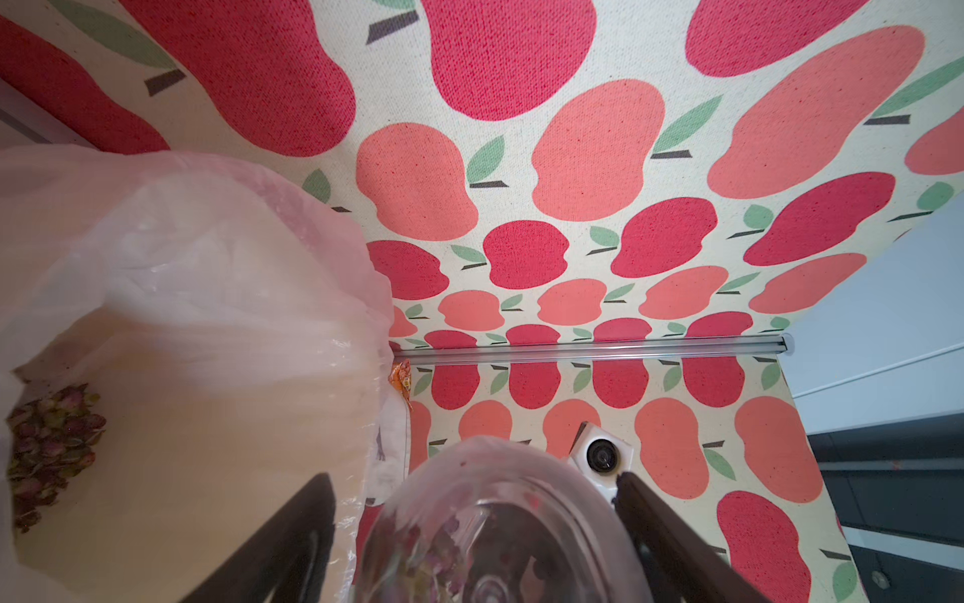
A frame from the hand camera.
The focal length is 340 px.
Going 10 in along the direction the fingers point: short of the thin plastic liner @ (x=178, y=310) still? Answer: no
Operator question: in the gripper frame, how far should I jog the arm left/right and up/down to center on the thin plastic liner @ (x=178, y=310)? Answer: 8.4 in left / 1.2 in down
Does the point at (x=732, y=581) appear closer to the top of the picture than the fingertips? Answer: no
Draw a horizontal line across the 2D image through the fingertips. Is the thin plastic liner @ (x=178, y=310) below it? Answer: no
